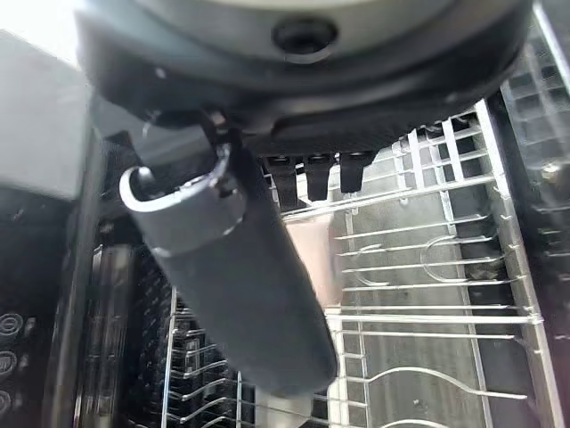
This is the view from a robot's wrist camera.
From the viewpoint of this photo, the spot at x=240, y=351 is 7 cm away.
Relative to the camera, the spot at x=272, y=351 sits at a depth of 8 cm.
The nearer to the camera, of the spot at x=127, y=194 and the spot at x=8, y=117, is the spot at x=127, y=194.
